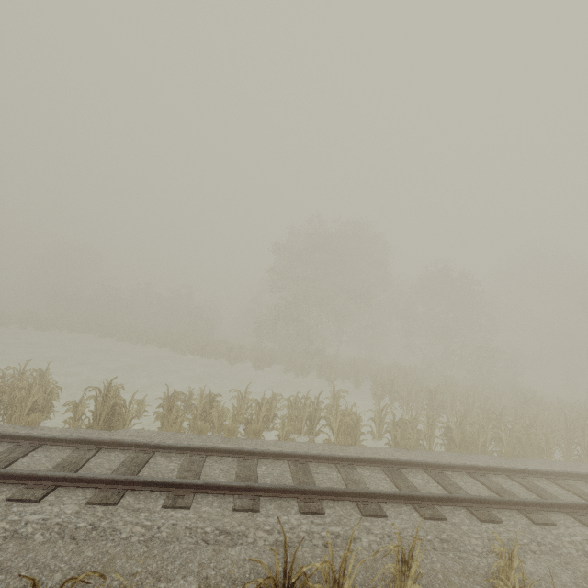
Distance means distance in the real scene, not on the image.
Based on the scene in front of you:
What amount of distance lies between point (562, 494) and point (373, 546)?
6.02 m

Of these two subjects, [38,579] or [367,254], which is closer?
[38,579]

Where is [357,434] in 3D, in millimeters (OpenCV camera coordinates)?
(2265, 4970, 10430)

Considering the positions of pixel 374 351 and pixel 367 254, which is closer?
pixel 367 254

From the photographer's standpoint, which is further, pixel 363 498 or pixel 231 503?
pixel 363 498

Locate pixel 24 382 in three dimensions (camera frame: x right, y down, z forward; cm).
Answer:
(-789, 259, 860)

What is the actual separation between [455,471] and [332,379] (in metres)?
13.2

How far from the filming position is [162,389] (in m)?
16.4

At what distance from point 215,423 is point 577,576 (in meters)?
9.15

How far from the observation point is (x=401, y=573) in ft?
13.0

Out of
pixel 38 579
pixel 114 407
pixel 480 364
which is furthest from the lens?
pixel 480 364

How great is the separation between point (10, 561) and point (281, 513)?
12.7 feet

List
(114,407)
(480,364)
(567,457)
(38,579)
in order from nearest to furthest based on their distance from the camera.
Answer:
(38,579), (114,407), (567,457), (480,364)

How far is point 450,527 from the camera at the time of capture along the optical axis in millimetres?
5566

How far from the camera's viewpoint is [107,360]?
22953mm

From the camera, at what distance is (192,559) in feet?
14.2

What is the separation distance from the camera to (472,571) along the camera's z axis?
4.77 m

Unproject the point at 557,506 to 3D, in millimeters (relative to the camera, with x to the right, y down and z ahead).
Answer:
(5882, 4753, 6570)

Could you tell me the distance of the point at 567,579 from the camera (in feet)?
15.9

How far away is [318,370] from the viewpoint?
2305 centimetres
